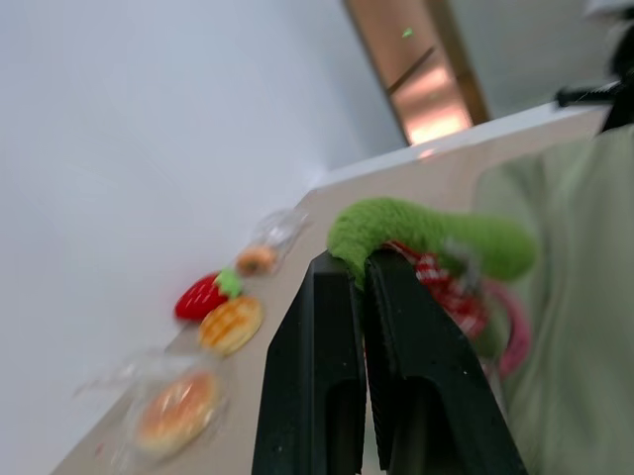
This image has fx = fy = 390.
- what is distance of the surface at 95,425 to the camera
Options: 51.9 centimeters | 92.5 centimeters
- 51.9 centimeters
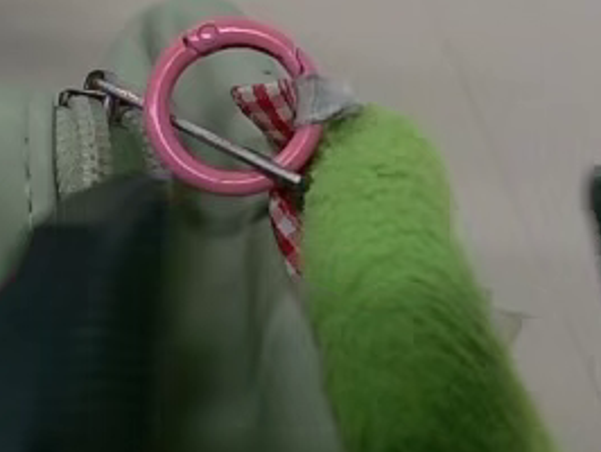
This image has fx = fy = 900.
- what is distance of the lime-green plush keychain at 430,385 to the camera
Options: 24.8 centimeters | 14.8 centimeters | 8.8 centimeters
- 8.8 centimeters
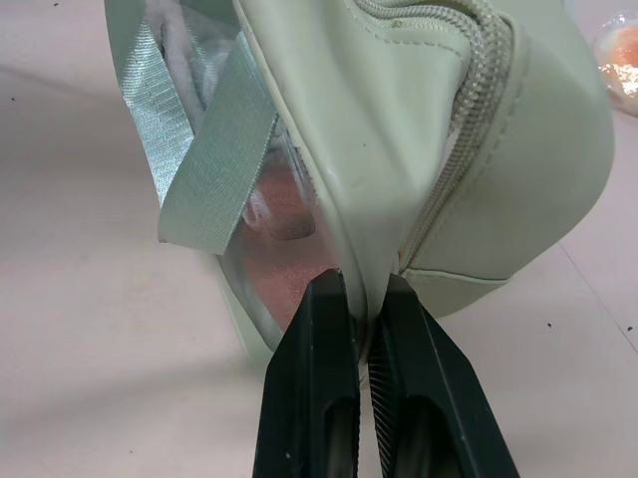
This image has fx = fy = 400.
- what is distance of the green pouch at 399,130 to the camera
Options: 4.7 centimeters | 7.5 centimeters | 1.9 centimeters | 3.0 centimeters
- 7.5 centimeters
